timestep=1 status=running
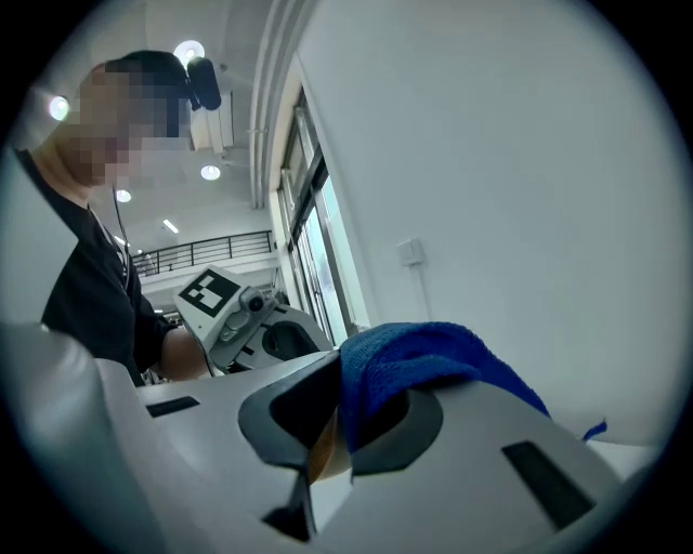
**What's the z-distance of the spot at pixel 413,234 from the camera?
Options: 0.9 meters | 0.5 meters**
0.5 meters

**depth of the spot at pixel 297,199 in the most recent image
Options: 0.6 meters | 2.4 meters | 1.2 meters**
2.4 meters

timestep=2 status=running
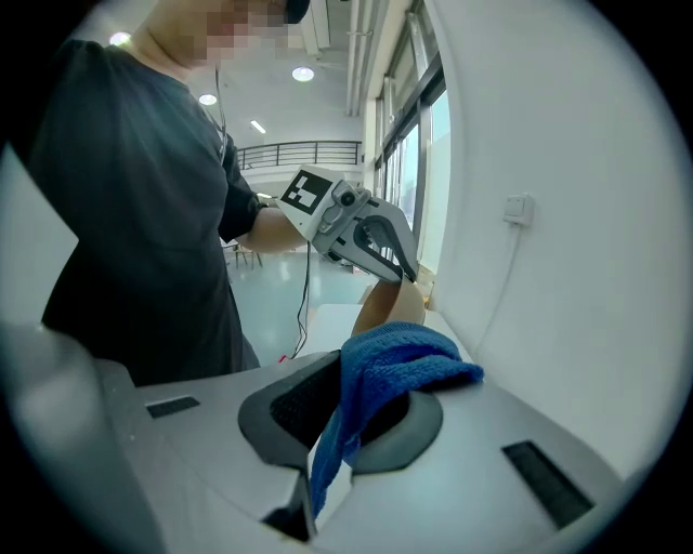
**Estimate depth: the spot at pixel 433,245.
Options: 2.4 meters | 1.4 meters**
1.4 meters

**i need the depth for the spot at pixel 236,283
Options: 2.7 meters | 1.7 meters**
2.7 meters

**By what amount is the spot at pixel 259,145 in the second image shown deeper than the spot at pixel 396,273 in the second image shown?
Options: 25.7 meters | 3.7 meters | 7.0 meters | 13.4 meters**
3.7 meters

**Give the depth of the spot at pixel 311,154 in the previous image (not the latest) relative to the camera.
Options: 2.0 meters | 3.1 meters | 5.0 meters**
2.0 meters

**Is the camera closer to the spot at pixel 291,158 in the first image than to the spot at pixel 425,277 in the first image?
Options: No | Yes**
No

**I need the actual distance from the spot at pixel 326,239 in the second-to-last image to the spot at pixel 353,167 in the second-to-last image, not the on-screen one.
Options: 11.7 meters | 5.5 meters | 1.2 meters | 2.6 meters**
1.2 meters

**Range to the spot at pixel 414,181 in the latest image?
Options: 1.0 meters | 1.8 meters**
1.8 meters

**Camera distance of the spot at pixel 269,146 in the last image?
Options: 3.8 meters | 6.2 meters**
3.8 meters

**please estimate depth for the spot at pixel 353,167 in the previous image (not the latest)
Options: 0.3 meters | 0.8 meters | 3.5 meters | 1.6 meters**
0.8 meters

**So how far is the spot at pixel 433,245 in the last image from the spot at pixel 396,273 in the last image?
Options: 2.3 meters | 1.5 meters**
1.5 meters

